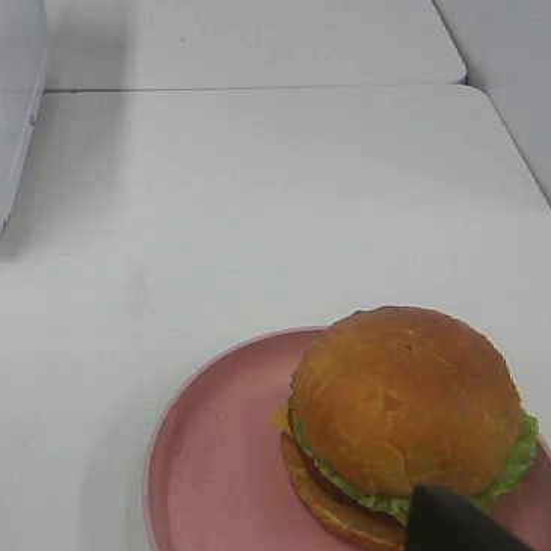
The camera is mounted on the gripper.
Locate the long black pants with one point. Not found.
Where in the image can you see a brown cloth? Brown cloth not found.
In the direction the gripper is pointing, how far off is the burger seen at (406, 424)? Around 0.183 m.
